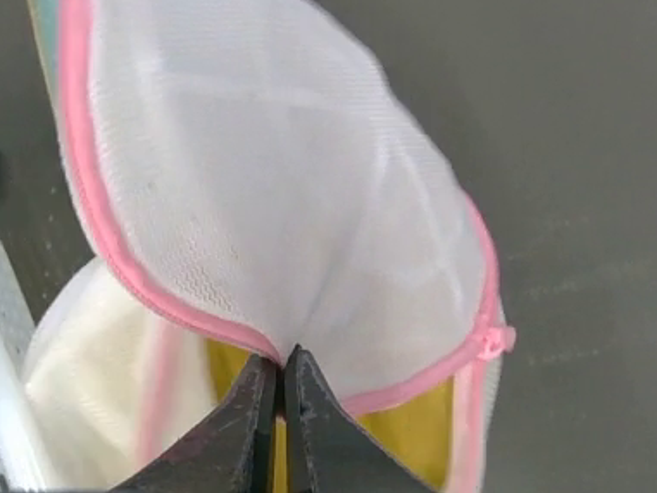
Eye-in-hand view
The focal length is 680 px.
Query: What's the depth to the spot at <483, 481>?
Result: The camera is 305 millimeters from the spot at <483, 481>.
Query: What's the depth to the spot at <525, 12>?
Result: The camera is 330 millimeters from the spot at <525, 12>.
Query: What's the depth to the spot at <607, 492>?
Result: The camera is 295 millimeters from the spot at <607, 492>.
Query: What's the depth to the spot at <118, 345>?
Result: The camera is 229 millimeters from the spot at <118, 345>.
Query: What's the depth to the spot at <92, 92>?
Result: The camera is 126 millimeters from the spot at <92, 92>.
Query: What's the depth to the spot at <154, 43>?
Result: The camera is 137 millimeters from the spot at <154, 43>.
